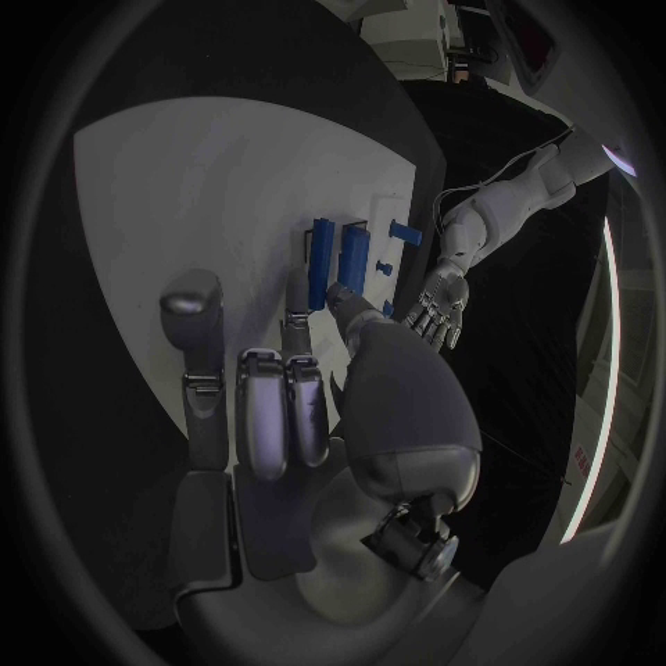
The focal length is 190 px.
<question>Verify: point (274, 201) has smaller depth from the camera than point (339, 169).</question>
<answer>yes</answer>
<question>Estimate depth: point (342, 229). Measure in inches. Leave out the unit.</question>
<answer>5.7</answer>
<question>Tell me the distance from the camera to point (387, 154). Measure in inches. Leave out the unit.</question>
<answer>7.2</answer>
<question>the depth at point (271, 333) (inches)? Leave out the unit.</question>
<answer>5.7</answer>
<question>I need to know if the blue bar seen at (322, 262) is closer than 3 inches to the camera.</question>
<answer>no</answer>
<question>Point (364, 271) or point (276, 269): which one is nearer the camera?</question>
<answer>point (276, 269)</answer>
